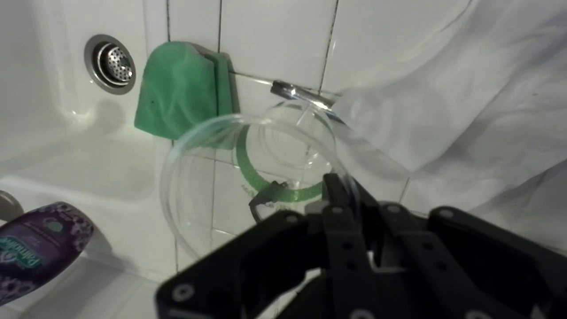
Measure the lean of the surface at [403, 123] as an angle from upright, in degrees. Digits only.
54
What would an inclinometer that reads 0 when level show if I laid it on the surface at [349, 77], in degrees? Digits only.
0
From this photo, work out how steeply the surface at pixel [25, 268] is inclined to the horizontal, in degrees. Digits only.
85
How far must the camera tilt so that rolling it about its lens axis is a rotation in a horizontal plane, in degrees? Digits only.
30
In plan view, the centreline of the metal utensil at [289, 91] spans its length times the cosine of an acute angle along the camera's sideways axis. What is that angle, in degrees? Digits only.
19
